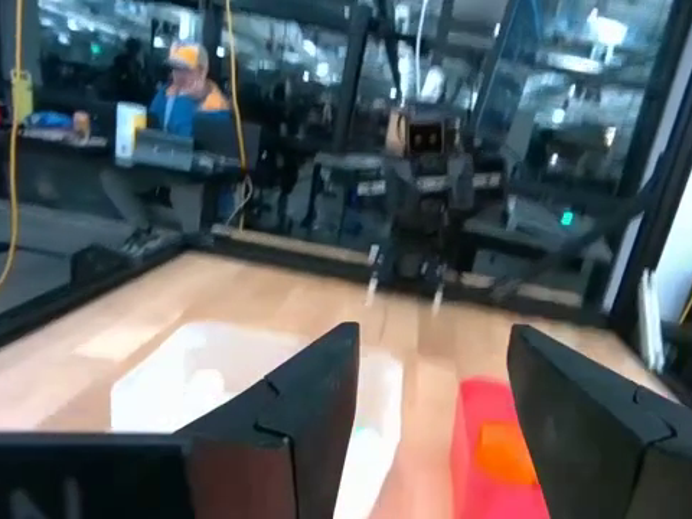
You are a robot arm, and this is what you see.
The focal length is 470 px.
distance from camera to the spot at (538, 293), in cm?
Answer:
about 81.2 cm
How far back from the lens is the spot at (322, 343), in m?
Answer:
about 0.093 m
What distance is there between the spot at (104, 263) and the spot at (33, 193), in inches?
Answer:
about 116.0 in
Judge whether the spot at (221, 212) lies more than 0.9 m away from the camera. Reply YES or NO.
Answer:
YES
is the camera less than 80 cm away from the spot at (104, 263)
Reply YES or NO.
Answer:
YES
